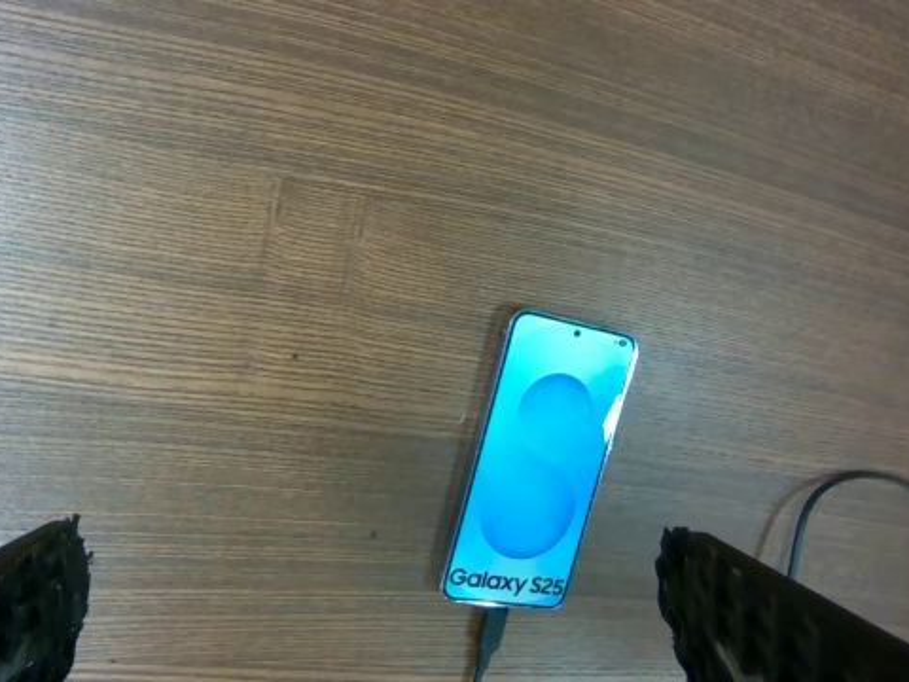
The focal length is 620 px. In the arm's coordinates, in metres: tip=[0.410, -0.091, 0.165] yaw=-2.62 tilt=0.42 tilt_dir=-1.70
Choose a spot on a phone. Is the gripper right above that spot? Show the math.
Phone: pixel (567, 362)
Where the gripper would land: (276, 368)
Gap right in the picture ≈ 0.137 m
Gap up in the picture ≈ 0.000 m
Picture right, in the arm's axes = (cos(yaw), sin(yaw)) = (cos(-2.62), sin(-2.62)) = (-0.867, -0.498)
Picture up, in the arm's axes = (-sin(yaw), cos(yaw)) = (0.498, -0.867)
Move = gap right × picture right + gap up × picture up = 0.137 × (-0.867, -0.498) + 0.000 × (0.498, -0.867) = (-0.119, -0.068) m
New position = tip + move = (0.410, -0.091) + (-0.119, -0.068) = (0.291, -0.159) m
Length of the move = √((-0.119)² + (-0.068)²) = 0.137 m
Lined up (within 0.02 m)? 0.137 ≥ 0.02, so no
